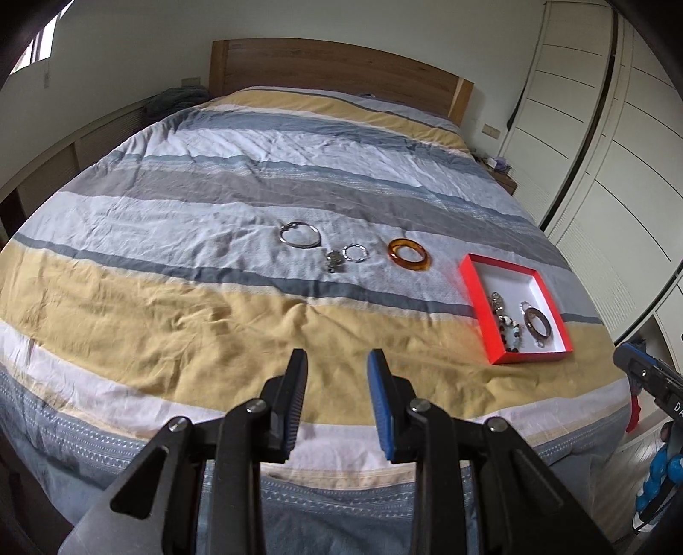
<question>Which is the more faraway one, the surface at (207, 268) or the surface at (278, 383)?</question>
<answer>the surface at (207, 268)</answer>
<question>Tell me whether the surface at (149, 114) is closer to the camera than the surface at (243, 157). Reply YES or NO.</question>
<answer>NO</answer>
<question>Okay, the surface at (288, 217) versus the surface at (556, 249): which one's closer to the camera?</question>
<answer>the surface at (288, 217)</answer>
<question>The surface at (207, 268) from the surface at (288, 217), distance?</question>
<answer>0.181 metres</answer>
